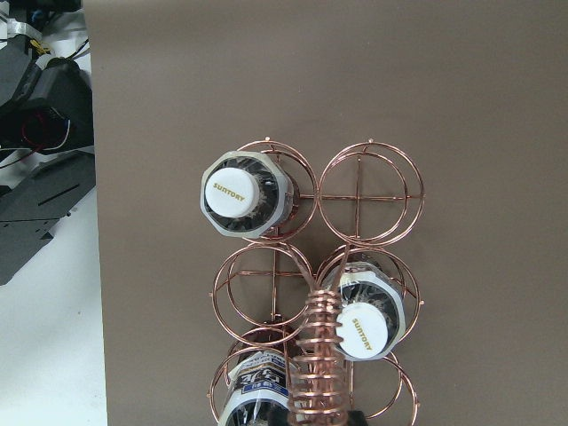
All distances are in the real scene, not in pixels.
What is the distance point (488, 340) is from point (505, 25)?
0.34m

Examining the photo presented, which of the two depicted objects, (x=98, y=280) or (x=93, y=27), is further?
(x=98, y=280)

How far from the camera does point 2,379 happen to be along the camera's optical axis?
57.8 cm

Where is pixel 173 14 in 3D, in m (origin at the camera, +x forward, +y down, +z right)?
(0.463, -0.226, -0.125)

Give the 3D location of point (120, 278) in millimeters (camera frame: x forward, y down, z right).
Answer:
(470, 71, -187)

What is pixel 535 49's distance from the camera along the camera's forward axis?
440 millimetres

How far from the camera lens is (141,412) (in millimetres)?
470

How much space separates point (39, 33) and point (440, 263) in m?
0.60

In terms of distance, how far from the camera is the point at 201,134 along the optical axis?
1.519 ft

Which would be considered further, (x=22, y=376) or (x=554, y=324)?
(x=22, y=376)

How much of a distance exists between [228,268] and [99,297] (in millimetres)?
223

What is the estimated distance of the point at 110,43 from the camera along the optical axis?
46.7 cm

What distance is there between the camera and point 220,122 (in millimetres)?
461

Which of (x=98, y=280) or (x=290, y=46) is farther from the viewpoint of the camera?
(x=98, y=280)

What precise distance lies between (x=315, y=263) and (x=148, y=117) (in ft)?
0.82

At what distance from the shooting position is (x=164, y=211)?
466mm

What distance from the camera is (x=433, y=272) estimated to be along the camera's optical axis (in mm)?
450

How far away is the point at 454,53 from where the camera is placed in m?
0.45

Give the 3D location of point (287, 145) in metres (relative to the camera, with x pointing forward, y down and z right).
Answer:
(0.457, -0.078, 0.003)

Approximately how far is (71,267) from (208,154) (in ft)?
0.90

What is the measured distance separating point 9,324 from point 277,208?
1.683 feet
